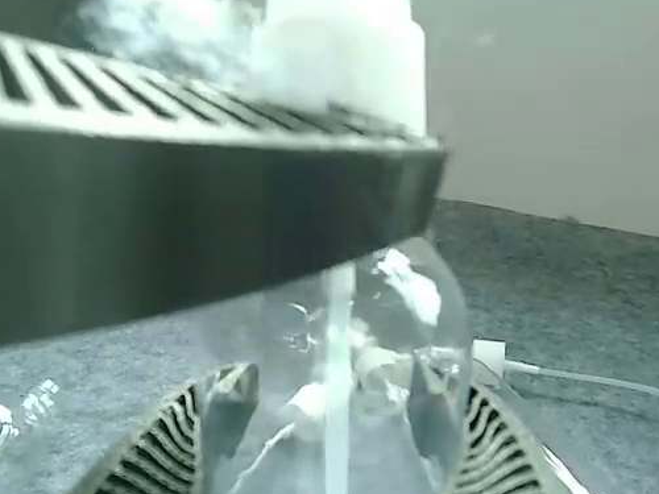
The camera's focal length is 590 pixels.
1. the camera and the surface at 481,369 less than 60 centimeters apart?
Yes.
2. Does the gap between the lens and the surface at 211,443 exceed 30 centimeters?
No.
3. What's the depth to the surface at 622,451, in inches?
10.7 inches.
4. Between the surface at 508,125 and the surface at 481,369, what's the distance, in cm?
21.5 centimeters.
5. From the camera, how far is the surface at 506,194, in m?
0.468 meters.
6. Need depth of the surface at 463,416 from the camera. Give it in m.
0.102 meters.
